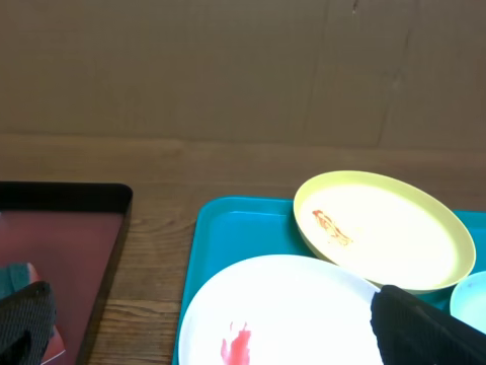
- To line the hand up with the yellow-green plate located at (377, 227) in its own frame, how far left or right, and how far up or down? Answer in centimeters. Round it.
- 19 centimeters to the right and 14 centimeters down.
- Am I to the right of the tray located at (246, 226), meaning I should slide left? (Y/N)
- N.
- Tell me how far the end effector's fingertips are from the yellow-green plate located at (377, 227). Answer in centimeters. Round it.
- 35 centimeters.
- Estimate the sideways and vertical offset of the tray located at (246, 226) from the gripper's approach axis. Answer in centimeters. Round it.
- 4 centimeters to the right and 15 centimeters down.
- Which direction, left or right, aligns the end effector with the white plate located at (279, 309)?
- Right.
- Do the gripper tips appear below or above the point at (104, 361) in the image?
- Above.
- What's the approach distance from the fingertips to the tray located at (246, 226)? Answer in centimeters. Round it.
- 26 centimeters.
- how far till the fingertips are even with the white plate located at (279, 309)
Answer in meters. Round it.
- 0.14 meters.
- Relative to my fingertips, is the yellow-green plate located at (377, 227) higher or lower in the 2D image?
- Higher.
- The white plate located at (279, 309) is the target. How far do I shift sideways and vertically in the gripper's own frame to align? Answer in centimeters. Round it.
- 6 centimeters to the right and 15 centimeters down.
